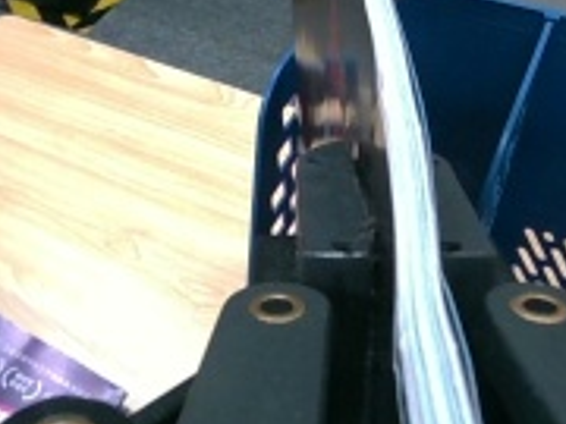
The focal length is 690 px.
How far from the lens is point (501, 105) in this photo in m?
0.29

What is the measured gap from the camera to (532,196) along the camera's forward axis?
334 millimetres

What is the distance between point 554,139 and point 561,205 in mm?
46

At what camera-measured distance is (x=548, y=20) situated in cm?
25.1

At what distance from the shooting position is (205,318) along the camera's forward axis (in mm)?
497

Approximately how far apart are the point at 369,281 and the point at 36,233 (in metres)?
0.51

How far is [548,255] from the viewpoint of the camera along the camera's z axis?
36.9cm

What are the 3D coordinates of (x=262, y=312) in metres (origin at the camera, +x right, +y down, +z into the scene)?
(-0.002, 0.010, 0.073)

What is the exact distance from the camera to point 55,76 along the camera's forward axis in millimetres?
655

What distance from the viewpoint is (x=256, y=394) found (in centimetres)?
6.0

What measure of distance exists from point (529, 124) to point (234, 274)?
0.904ft

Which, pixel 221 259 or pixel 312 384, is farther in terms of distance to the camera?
pixel 221 259

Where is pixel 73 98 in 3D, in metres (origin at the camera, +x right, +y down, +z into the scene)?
(-0.194, -0.106, 0.635)

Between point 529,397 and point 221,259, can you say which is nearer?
point 529,397

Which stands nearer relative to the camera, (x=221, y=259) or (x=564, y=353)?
(x=564, y=353)

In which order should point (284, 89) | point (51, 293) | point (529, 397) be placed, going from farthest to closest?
point (51, 293) > point (284, 89) > point (529, 397)

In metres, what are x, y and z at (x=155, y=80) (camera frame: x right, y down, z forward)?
(-0.119, -0.125, 0.641)

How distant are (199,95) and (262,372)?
1.905 feet

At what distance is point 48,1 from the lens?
5.496 ft

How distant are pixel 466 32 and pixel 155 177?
35.3 cm

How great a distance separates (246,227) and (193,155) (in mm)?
91

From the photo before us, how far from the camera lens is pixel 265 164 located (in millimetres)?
264

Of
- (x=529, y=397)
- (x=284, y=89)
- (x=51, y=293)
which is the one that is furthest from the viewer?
(x=51, y=293)
